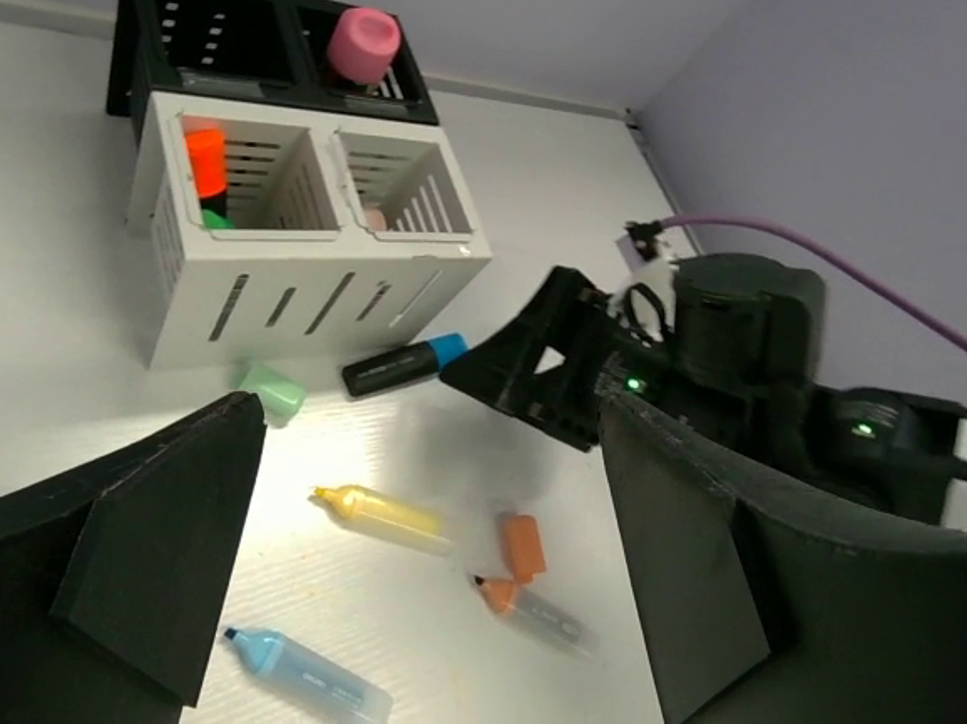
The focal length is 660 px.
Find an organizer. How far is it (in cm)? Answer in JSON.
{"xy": [306, 280], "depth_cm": 36.6}
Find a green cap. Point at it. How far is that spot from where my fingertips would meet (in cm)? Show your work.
Where the fingertips would meet: pixel (429, 403), depth ≈ 14.9 cm
Green cap: pixel (280, 397), depth ≈ 41.9 cm
Forward = object depth − fingertip depth = 41.9 − 14.9 = 27.0 cm
Right of the fingertips ≈ -10.6 cm
Down from the fingertips ≈ 2.5 cm
Total distance = √(forward² + right² + down²) = √(27.0² + (-10.6)² + 2.5²) = 29.1 cm
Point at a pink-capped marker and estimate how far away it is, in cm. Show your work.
Location: (367, 39)
Edges: (350, 79), (378, 10)
Apparent size = √((378 − 350)² + (79 − 10)²) = 74 px
True size ≈ 4.7 cm
Distance = focal length × true size ÷ apparent size = 660 × 4.7 ÷ 74 = 41.9 cm
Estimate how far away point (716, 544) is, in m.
0.083
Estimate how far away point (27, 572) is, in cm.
7.0
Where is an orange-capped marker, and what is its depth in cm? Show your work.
Location: (522, 547)
Edges: (515, 516), (530, 581)
Apparent size = √((530 − 515)² + (581 − 516)²) = 67 px
True size ≈ 4.5 cm
Distance = focal length × true size ÷ apparent size = 660 × 4.5 ÷ 67 = 44.3 cm
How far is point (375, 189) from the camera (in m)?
0.469
